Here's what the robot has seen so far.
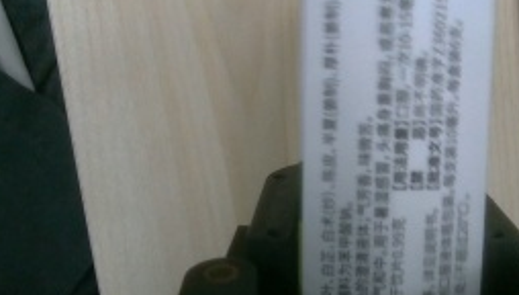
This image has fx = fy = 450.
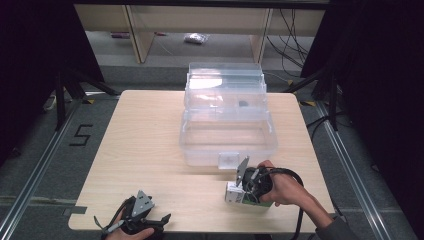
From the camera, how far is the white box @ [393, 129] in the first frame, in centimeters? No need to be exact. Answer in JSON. {"estimate_cm": 6}
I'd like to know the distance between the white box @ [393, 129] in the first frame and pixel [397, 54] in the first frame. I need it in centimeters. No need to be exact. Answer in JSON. {"estimate_cm": 1}
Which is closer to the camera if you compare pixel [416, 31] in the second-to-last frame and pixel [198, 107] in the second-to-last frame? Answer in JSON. {"estimate": "pixel [416, 31] in the second-to-last frame"}
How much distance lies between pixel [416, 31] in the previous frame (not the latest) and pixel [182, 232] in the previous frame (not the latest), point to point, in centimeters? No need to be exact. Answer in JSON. {"estimate_cm": 12}
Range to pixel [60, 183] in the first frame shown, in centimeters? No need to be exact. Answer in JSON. {"estimate_cm": 26}
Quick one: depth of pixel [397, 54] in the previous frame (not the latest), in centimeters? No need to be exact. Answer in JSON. {"estimate_cm": 6}
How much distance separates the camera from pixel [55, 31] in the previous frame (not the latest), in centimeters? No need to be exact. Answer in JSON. {"estimate_cm": 16}
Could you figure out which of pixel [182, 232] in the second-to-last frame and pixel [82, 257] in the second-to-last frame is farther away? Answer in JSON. {"estimate": "pixel [82, 257] in the second-to-last frame"}
